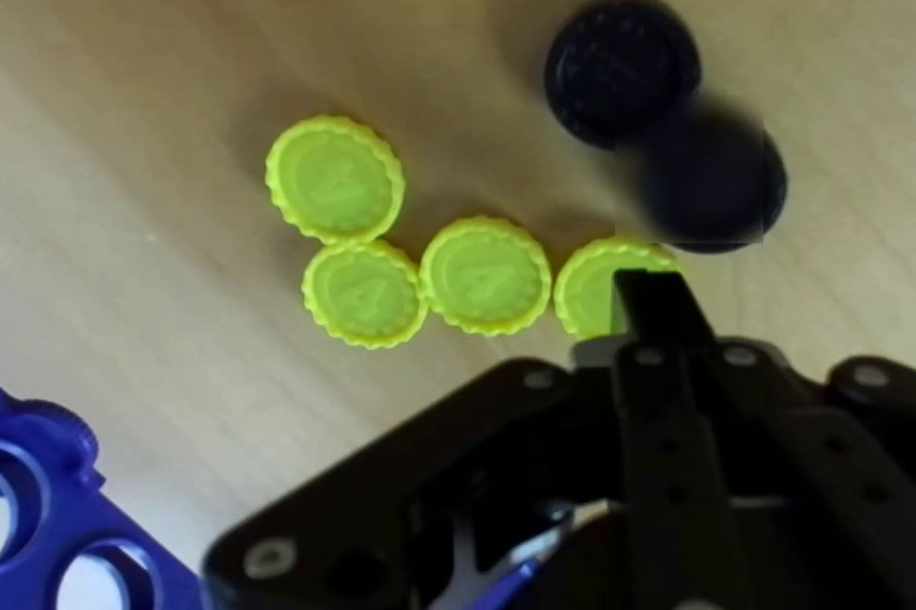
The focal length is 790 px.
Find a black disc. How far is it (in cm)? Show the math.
Position in the image: (623, 73)
Edges: (555, 117), (680, 21)
Span in pixels = sqrt((680 - 555)**2 + (117 - 21)**2) = 158 px
Real span ~ 3.1 cm
Distance from the camera = focal length * real span / span in pixels = 790 * 3.1 / 158 = 15.5 cm
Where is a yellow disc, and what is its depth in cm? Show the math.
Position in the image: (335, 175)
Edges: (266, 180), (403, 180)
Span in pixels = 403 - 266 = 137 px
Real span ~ 3.2 cm
Distance from the camera = focal length * real span / span in pixels = 790 * 3.2 / 137 = 18.5 cm
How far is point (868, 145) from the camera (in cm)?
16.4
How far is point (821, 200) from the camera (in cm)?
17.2
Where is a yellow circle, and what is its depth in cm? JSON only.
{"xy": [363, 300], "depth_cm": 19.7}
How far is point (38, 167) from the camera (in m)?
0.198
